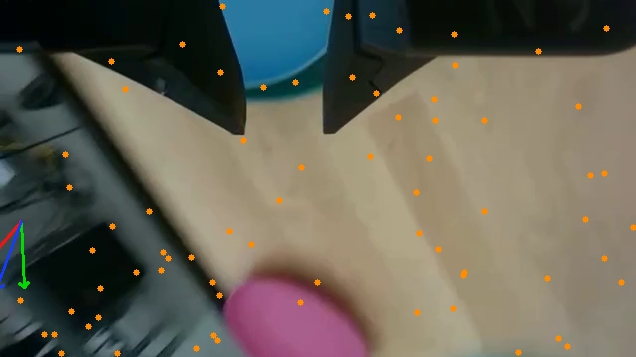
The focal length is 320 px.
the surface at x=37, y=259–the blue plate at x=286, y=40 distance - 233.2 centimeters
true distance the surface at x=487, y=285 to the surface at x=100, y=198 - 238.9 centimeters
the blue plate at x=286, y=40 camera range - 25.4 centimeters
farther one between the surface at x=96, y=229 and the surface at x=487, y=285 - the surface at x=96, y=229
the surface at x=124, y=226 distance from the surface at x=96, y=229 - 19.2 centimeters
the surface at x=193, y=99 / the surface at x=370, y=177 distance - 22.4 centimeters
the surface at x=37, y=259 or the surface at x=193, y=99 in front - the surface at x=193, y=99
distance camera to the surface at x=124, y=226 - 212.5 centimeters
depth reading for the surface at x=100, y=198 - 208.9 centimeters
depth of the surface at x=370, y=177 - 28.8 centimeters
